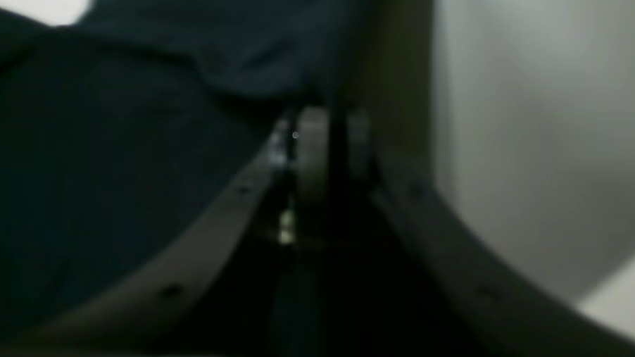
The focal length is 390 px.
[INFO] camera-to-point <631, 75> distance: 141 mm
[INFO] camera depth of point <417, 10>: 164 mm
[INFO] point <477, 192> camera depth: 161 mm
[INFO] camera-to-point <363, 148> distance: 95 mm
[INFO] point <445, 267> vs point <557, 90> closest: point <445, 267>
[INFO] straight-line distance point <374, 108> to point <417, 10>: 47 mm
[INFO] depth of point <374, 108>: 165 mm
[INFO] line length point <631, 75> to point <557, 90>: 26 mm
